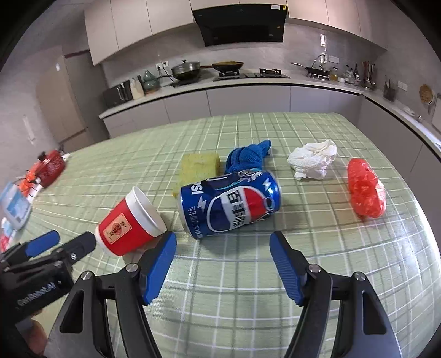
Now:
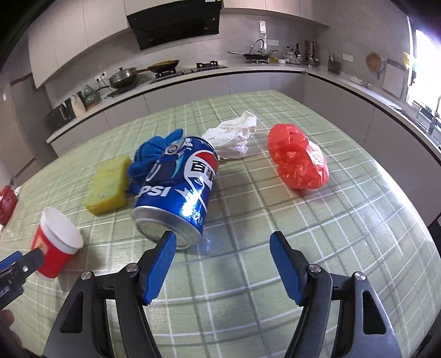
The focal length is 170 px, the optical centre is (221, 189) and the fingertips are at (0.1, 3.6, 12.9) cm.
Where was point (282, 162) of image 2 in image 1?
[357, 193]
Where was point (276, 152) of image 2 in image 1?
[355, 184]
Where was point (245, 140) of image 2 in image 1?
[326, 165]
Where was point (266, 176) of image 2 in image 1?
[339, 200]
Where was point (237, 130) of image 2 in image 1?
[322, 155]
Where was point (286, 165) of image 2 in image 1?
[360, 195]
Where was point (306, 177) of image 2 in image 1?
[371, 208]
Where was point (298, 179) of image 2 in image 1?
[366, 208]
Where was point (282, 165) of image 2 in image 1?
[357, 195]
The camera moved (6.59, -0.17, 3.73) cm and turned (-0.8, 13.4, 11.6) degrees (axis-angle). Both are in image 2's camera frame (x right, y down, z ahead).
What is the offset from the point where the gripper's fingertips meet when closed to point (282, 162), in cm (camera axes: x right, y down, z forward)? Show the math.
In image 1: (357, 193)
Lens distortion: too large to triangulate
Depth ≈ 16.1 cm
Right of the camera ≈ 6.1 cm
Down from the camera ≈ -2.7 cm
Offset = (right, down, depth) − fingertips = (6.1, -2.7, 16.1) − (0.1, 3.6, 12.9) = (6.0, -6.3, 3.2) cm
If I closed now, would that point be between the fingertips? no
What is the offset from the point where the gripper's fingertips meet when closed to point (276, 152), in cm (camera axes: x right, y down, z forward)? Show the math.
In image 1: (355, 184)
Lens distortion: too large to triangulate
Depth ≈ 16.2 cm
Right of the camera ≈ 5.6 cm
Down from the camera ≈ -3.7 cm
Offset = (right, down, depth) − fingertips = (5.6, -3.7, 16.2) − (0.1, 3.6, 12.9) = (5.5, -7.3, 3.3) cm
If I closed now, would that point be between the fingertips? no
